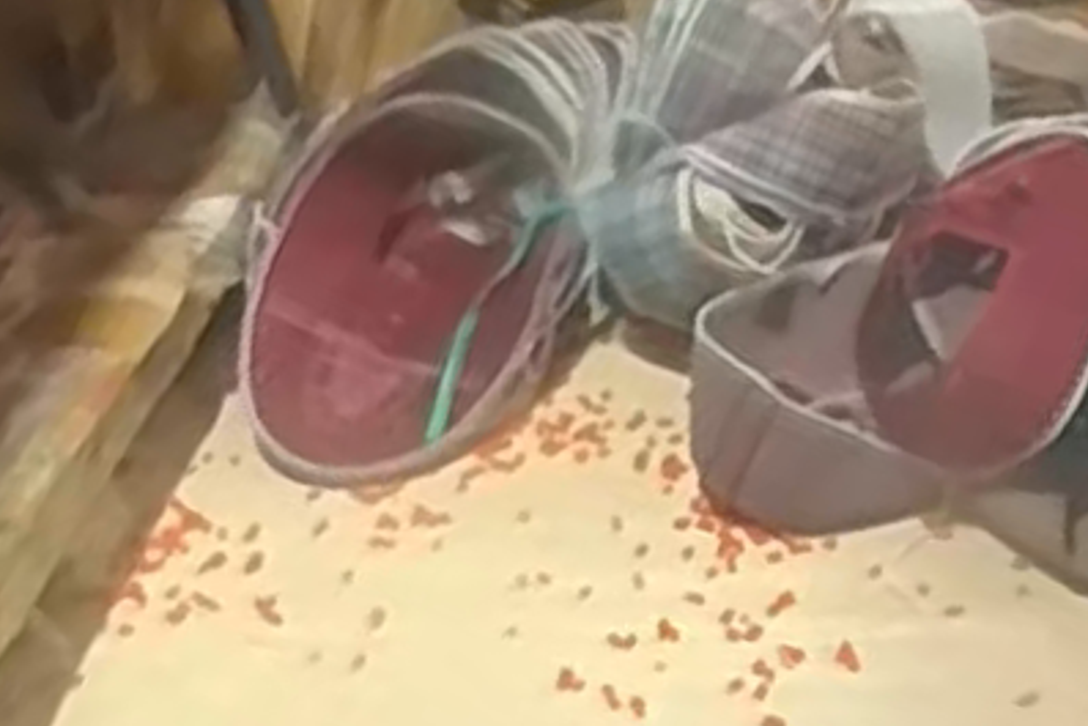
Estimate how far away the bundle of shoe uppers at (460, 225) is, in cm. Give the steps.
Endpoints: (463, 32), (384, 482)
True span ~ 25.9 cm
Span in pixels = sqrt((463 - 384)**2 + (482 - 32)**2) = 457 px
Focal length ~ 1630 px
Depth = focal length * true span / span in pixels = 1630 * 25.9 / 457 = 92.4 cm
